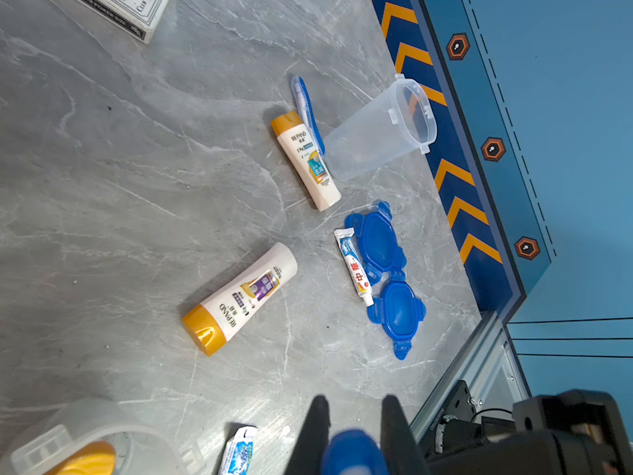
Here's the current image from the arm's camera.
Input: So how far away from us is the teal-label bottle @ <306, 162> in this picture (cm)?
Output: I'd estimate 39.3 centimeters.
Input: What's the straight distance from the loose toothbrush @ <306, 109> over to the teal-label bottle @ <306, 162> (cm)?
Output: approx 8.0 centimeters
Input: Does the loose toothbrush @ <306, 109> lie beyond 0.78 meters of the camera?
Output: No
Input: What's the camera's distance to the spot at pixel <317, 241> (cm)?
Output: Somewhere near 40.9 centimeters.
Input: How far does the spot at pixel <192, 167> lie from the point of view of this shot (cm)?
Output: Its depth is about 33.4 centimeters.
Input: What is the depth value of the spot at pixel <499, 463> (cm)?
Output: Roughly 11.3 centimeters from the viewpoint.
